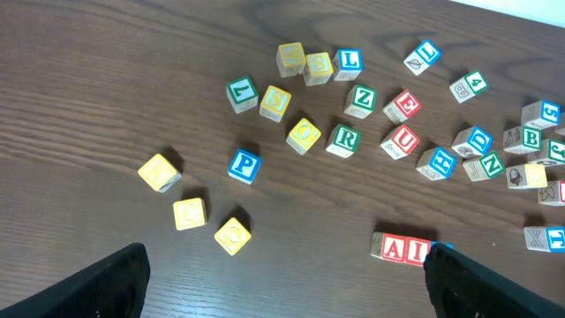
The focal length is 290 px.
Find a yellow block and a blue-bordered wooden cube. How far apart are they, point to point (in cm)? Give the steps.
Yellow block: pixel (232, 237), depth ≈ 31.1 cm
Blue-bordered wooden cube: pixel (245, 162), depth ≈ 32.8 cm
Difference across the image ≈ 8.1 cm
Depth difference = 32.8 − 31.1 = 1.7 cm
Distance = √(difference across the image² + depth difference²) = √(8.1² + 1.7²) = 8.3 cm
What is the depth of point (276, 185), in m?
0.36
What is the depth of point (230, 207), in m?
0.34
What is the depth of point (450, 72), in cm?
42.8
